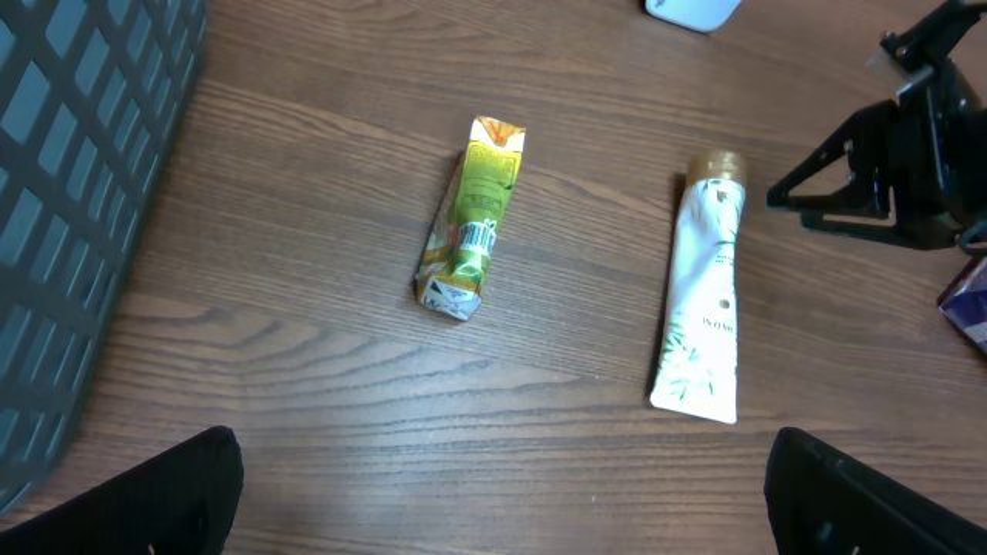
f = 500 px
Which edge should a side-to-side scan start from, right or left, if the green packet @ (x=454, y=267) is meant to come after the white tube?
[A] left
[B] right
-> B
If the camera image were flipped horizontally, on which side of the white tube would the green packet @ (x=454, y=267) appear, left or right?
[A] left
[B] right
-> B
